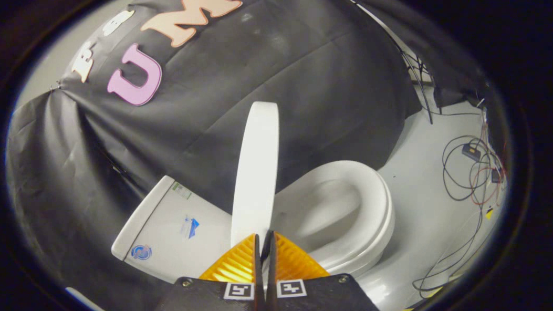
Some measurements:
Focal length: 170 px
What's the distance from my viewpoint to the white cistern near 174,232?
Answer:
roughly 33.7 centimeters
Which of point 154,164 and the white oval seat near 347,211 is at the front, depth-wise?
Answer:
the white oval seat near 347,211
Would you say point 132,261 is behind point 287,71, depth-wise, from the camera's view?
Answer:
no
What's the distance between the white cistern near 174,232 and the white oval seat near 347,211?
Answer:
roughly 43.7 centimeters
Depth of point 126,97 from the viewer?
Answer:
roughly 56.8 centimeters
